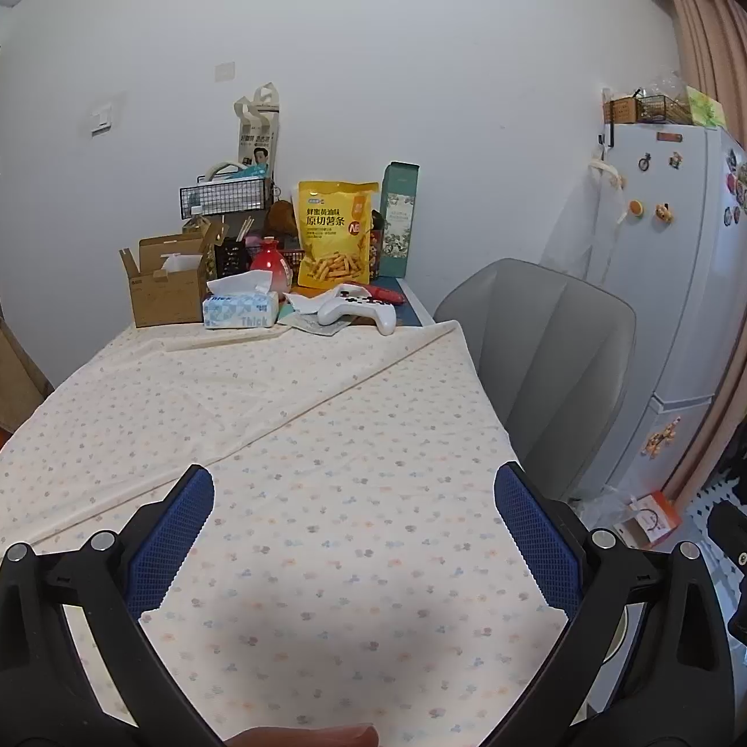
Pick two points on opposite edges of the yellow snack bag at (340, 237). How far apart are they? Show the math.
Real span ≈ 18.1 cm
Edge pixels: (300, 236), (370, 238)
Apparent span = √((370 − 300)² + (238 − 236)²) = 70 px
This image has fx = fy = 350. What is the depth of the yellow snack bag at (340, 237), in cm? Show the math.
Distance = focal length × real span / apparent span = 350 × 18.1 / 70 = 90.5 cm
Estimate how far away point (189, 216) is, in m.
0.865
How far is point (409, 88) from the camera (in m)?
0.826
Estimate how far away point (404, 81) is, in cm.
81.4
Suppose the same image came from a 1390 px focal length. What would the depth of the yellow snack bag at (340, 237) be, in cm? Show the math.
Distance = focal length × real span / apparent span = 1390 × 18.1 / 70 = 359.4 cm
